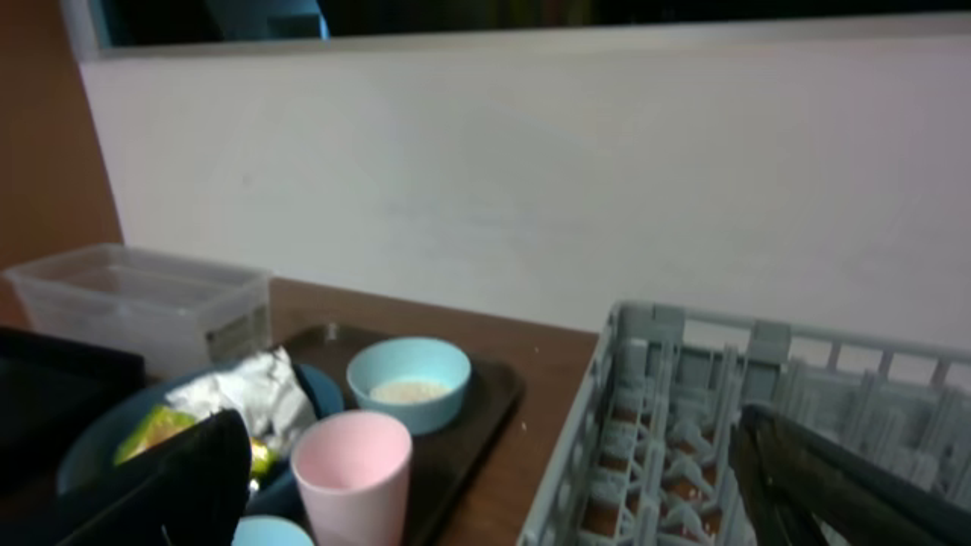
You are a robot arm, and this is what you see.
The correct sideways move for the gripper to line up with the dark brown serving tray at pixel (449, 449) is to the left.
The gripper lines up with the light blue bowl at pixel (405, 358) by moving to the left.
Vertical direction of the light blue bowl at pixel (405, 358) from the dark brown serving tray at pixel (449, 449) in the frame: up
